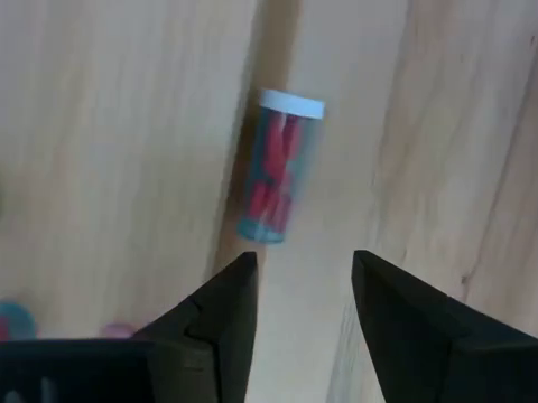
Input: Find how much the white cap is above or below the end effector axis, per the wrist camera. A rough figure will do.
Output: 0.04 m up.
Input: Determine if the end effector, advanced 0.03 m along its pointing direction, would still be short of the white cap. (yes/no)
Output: Yes.
